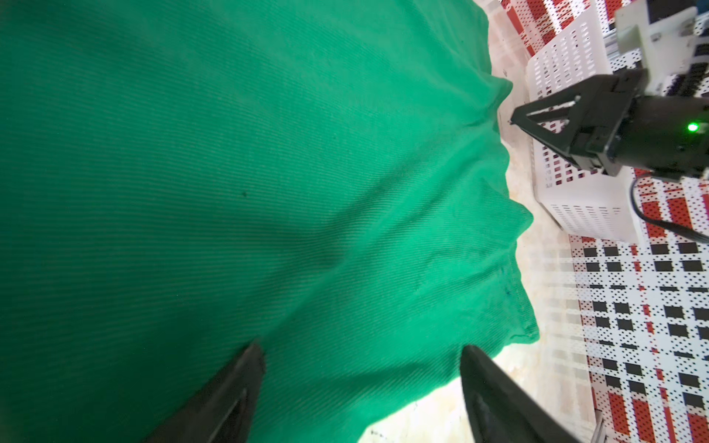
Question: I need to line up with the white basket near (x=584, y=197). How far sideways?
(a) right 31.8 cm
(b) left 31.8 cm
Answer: a

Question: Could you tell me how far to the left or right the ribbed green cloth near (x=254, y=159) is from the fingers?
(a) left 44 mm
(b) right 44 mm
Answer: a

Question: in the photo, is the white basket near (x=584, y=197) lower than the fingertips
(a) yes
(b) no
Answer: b

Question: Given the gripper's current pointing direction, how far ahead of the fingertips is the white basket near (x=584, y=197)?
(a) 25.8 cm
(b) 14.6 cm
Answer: a

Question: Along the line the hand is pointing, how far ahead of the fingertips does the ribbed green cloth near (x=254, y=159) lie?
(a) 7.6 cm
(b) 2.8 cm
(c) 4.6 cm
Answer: c

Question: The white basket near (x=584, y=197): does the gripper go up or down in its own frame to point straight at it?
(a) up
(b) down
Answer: b

